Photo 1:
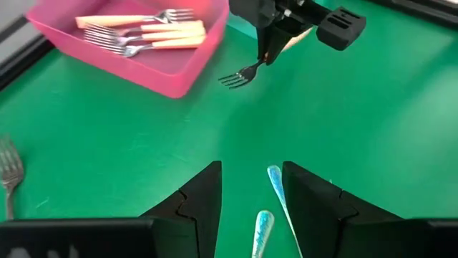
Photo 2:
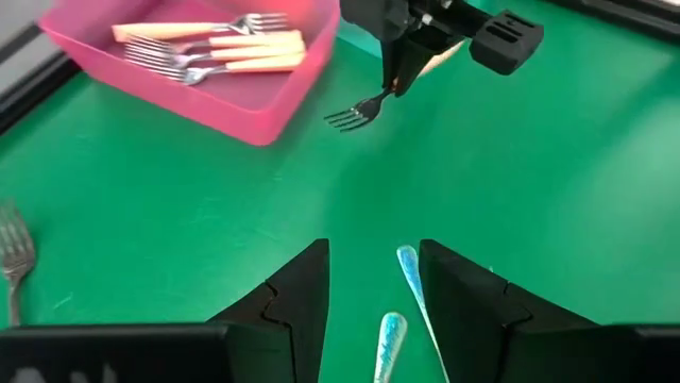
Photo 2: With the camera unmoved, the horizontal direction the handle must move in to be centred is right.
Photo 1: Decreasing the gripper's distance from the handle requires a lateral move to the left.
